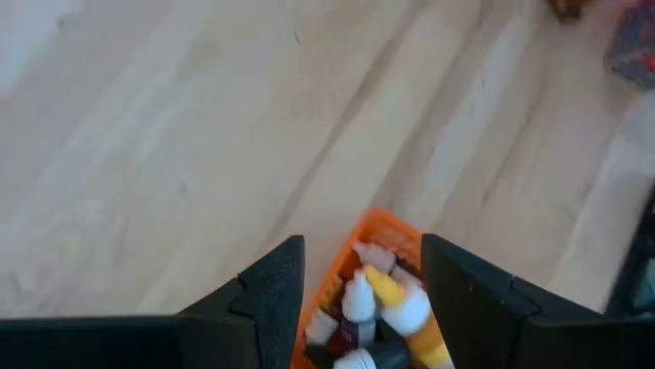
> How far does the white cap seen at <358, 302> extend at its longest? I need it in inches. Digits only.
1.1
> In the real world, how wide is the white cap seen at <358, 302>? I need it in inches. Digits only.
0.6
